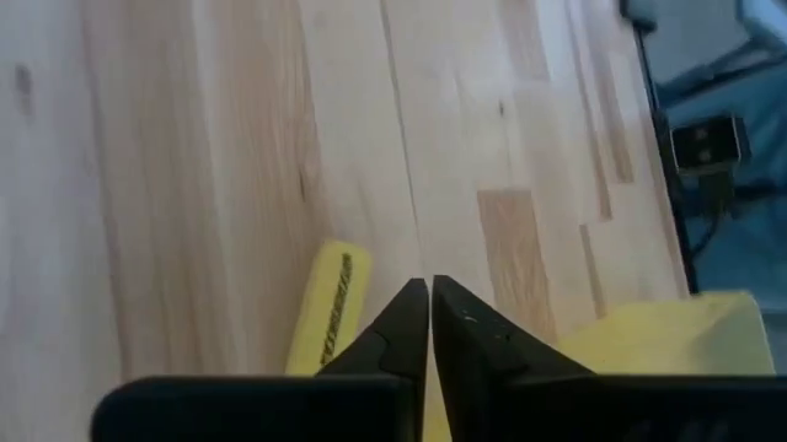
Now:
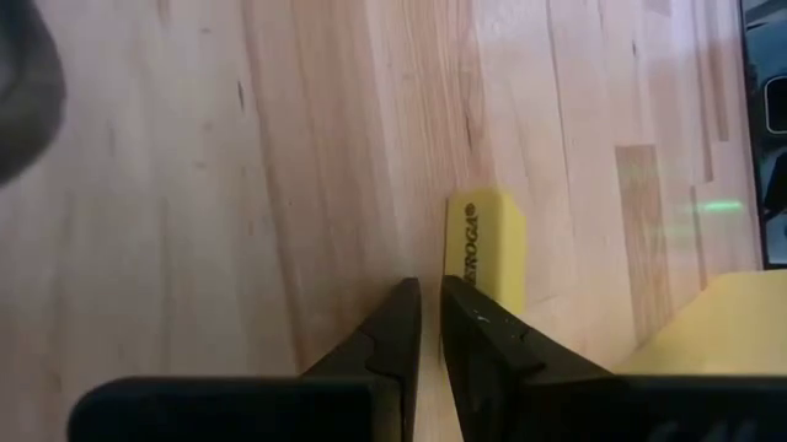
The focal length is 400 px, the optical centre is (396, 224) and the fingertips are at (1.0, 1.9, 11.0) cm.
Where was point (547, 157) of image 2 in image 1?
[394, 203]
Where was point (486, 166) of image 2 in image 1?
[323, 213]
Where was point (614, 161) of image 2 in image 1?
[476, 204]
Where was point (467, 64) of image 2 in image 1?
[304, 128]
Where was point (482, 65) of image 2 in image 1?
[319, 131]
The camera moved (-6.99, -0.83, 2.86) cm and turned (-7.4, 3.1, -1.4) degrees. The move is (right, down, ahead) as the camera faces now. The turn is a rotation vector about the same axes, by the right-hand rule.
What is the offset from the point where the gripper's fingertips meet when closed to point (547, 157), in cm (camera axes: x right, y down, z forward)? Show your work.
Match in image 1: (394, 203)
Lens distortion: small
Without the rotation = (394, 203) rotated by (7.4, -3.1, 1.4) degrees = (373, 150)
Shift in x = 373 - 547 = -174 px
Pixels from centre = 373 - 396 = -23 px
Depth = (focal length × move right - pixels from centre × move ahead) / shift = (400 × (-6.99) - (-23) × 2.86) / (-174) = (-2796 - (-65.78)) / (-174) = -2730.22 / (-174) = 15.7 cm
Right of the camera = (x - centre x) × depth / focal length = (547 - 396) × 15.7 / 400 = 5.9 cm
Down from the camera = (y - centre y) × depth / focal length = (157 - 224) × 15.7 / 400 = -2.6 cm
From the fingertips = (right, down, depth) - fingertips = (5.9, -2.6, 15.7) - (1.0, 1.9, 11.0) = (4.9, -4.5, 4.7) cm
Between the fingers? no
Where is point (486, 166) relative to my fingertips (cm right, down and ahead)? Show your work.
Match in image 1: (323, 213)
Lens distortion: small
Without the rotation = (323, 213) rotated by (7.4, -3.1, 1.4) degrees = (300, 158)
Shift in x = 300 - 486 = -186 px
Pixels from centre = 300 - 396 = -96 px
Depth = (focal length × move right - pixels from centre × move ahead) / shift = (400 × (-6.99) - (-96) × 2.86) / (-186) = (-2796 - (-274.56)) / (-186) = -2521.44 / (-186) = 13.6 cm
Right of the camera = (x - centre x) × depth / focal length = (486 - 396) × 13.6 / 400 = 3.1 cm
Down from the camera = (y - centre y) × depth / focal length = (166 - 224) × 13.6 / 400 = -2.0 cm
From the fingertips = (right, down, depth) - fingertips = (3.1, -2.0, 13.6) - (1.0, 1.9, 11.0) = (2.1, -3.9, 2.6) cm
Between the fingers? no
